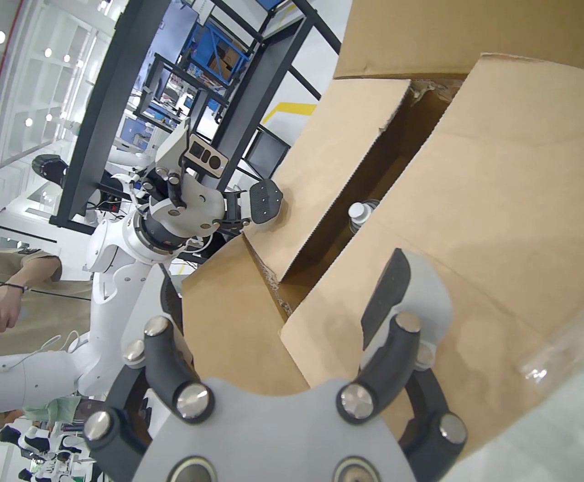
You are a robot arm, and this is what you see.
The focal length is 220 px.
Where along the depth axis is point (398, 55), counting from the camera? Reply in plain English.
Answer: 19.4 centimetres from the camera.
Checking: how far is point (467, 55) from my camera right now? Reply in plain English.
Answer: Somewhere near 14.5 centimetres.
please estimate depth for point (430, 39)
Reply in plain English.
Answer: It's 16.7 centimetres away.
